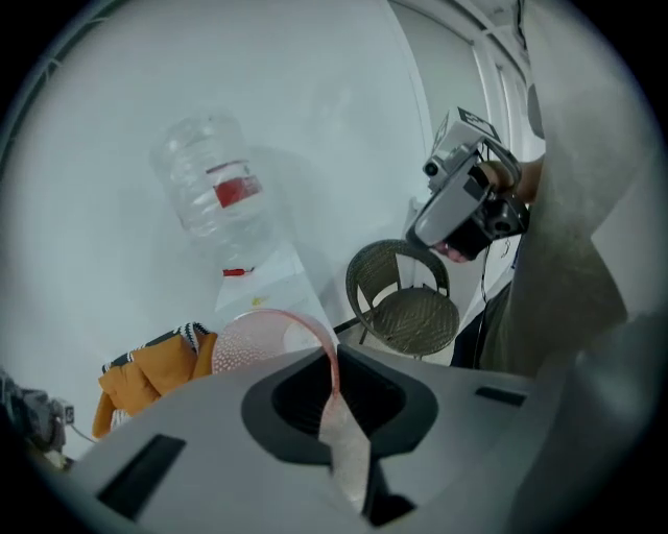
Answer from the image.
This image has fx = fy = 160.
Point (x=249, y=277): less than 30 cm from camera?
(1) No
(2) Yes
(1)

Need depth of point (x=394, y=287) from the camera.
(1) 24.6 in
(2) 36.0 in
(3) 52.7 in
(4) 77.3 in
(2)

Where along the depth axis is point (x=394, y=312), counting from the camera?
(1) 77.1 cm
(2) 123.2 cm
(1)

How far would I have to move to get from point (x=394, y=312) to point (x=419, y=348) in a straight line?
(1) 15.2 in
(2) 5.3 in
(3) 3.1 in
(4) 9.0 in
(4)

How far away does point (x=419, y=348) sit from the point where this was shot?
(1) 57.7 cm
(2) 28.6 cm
(1)

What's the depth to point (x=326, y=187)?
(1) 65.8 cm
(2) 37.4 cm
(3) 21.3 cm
(1)

